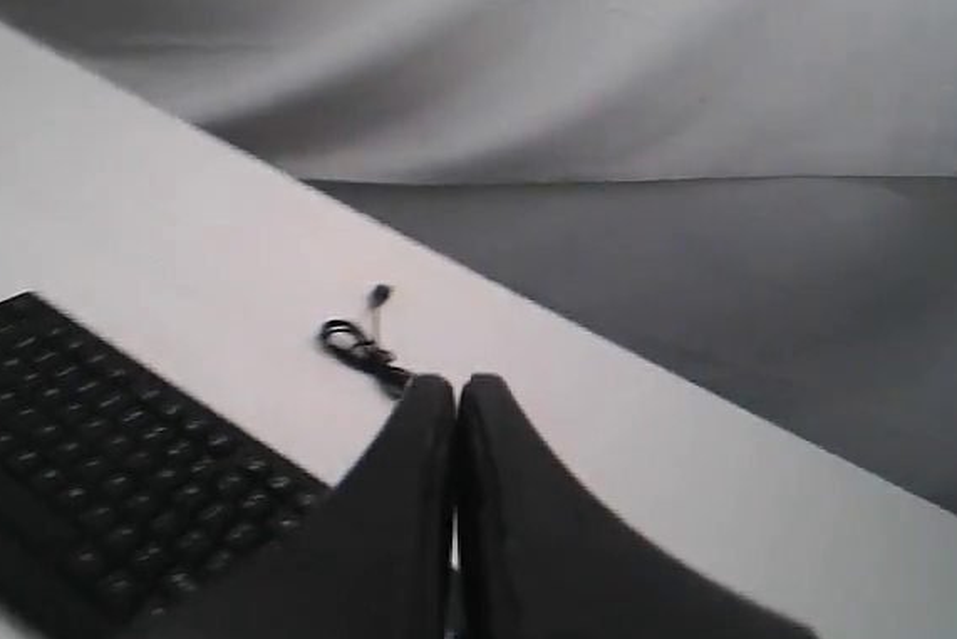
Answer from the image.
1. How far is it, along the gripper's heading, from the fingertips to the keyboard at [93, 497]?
Roughly 25.6 centimetres.
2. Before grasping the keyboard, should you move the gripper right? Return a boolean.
False
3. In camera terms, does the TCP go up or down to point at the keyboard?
Down.
